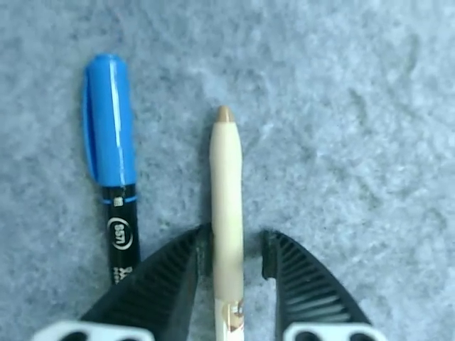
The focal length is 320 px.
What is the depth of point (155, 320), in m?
0.08
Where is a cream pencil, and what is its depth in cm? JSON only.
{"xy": [226, 178], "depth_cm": 11.6}
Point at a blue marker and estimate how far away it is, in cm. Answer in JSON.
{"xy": [110, 121], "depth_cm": 10.7}
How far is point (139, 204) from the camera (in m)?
0.12
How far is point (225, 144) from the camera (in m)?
0.11
